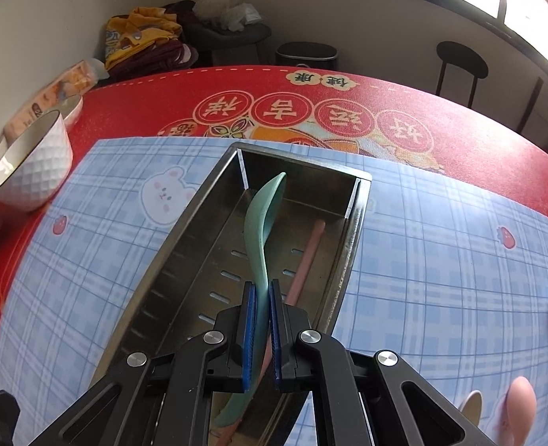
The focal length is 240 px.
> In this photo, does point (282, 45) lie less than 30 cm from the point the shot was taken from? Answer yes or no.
no
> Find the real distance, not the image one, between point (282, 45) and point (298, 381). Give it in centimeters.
104.7 cm
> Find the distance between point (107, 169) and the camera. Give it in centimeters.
22.6 cm
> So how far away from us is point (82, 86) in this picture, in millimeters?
389 mm
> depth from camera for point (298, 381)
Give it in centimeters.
6.3 cm
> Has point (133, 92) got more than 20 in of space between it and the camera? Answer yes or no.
no
